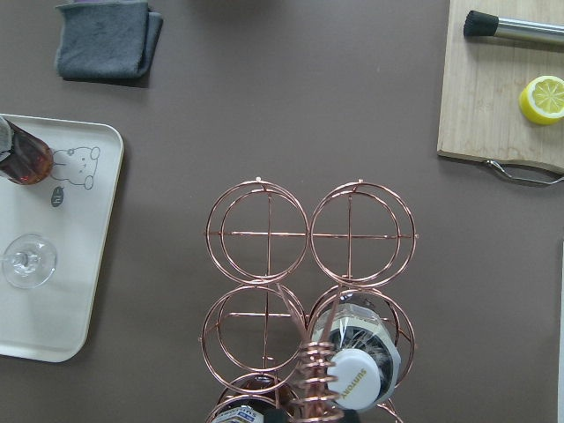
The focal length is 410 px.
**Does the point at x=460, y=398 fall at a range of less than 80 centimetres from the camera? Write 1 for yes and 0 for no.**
1

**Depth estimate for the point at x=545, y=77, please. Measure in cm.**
51.6

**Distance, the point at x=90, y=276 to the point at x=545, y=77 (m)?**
0.627

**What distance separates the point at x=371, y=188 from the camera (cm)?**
53.1

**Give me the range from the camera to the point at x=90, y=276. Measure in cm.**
51.7

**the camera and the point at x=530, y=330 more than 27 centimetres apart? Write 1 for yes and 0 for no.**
1

